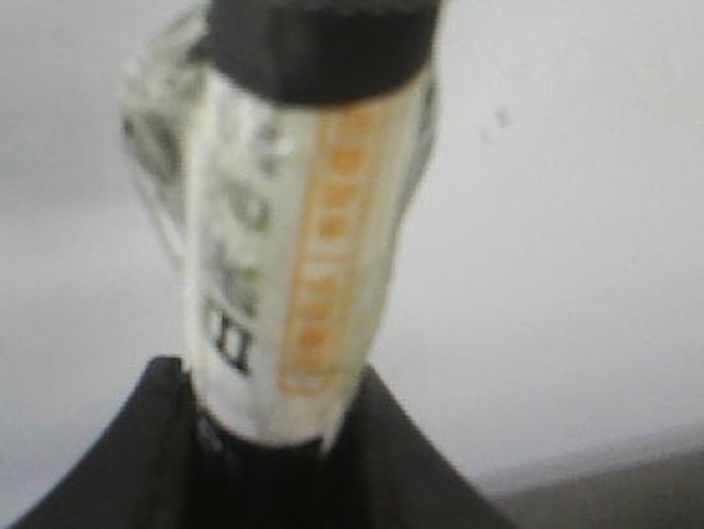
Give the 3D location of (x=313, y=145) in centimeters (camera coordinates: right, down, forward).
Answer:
(-0.3, -0.8, 6.4)

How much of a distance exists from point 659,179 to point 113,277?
12.0 centimetres

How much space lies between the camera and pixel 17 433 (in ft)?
0.744

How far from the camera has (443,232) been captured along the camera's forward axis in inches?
8.08

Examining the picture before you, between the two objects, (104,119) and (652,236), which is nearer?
(104,119)

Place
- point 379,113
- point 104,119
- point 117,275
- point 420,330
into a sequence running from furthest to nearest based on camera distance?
1. point 420,330
2. point 117,275
3. point 104,119
4. point 379,113

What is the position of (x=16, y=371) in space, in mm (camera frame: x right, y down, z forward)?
(-76, 24, 205)

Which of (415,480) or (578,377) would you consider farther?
(578,377)

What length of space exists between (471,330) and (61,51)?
0.138m

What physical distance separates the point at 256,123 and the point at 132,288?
0.136 meters

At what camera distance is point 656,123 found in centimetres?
19.3

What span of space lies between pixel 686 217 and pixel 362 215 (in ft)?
0.563

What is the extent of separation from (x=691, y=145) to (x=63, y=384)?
150 mm

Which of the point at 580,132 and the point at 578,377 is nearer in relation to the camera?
the point at 580,132

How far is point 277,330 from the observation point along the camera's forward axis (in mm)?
80

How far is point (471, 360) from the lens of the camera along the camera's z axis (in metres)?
0.256

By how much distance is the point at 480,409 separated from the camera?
11.16 inches

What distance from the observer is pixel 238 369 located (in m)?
0.086

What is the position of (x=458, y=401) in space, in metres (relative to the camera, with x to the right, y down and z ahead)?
(0.031, 0.040, 0.275)

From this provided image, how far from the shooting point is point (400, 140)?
0.219ft

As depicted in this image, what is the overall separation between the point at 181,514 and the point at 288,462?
0.013 metres

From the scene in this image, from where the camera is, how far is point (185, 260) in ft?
0.277

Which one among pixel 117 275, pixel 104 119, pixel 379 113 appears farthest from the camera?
pixel 117 275
